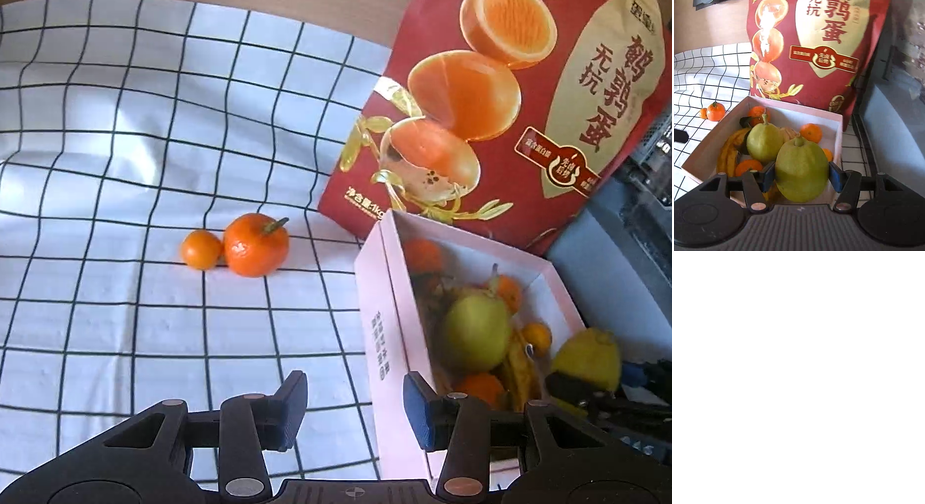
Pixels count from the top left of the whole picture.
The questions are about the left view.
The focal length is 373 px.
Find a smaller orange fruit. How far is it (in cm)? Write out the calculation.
Pixel: (200, 250)
Edges: (190, 267), (213, 233)
Span in the image = √((213 - 190)² + (267 - 233)²) = 41 px
True span ≈ 2.9 cm
Depth = focal length · true span / span in the image = 373 · 2.9 / 41 = 26.4 cm
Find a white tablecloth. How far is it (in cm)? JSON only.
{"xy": [105, 171], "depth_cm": 22.0}
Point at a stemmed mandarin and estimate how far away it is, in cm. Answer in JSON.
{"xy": [256, 246], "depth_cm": 24.7}
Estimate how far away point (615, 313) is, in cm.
32.6
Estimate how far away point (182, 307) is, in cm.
23.0
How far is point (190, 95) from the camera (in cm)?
25.4
